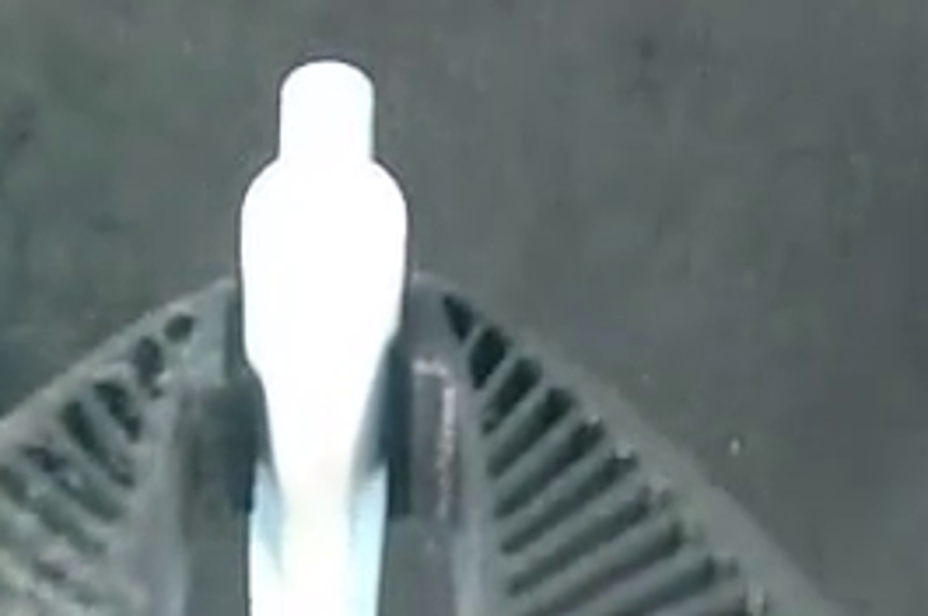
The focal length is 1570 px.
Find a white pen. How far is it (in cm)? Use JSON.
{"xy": [327, 211], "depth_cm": 12.3}
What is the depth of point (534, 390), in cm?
12.0
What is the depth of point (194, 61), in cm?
28.8
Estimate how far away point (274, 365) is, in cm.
12.8
